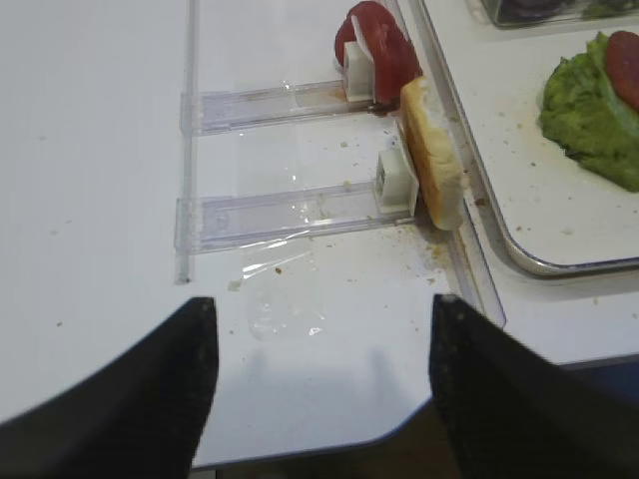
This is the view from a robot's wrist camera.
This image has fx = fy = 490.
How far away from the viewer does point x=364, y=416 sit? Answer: 10.1 inches
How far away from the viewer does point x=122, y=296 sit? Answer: 11.8 inches
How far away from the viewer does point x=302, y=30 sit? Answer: 16.9 inches
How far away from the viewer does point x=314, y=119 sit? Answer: 14.6 inches
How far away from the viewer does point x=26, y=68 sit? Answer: 16.5 inches
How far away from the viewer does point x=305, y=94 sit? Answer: 15.2 inches
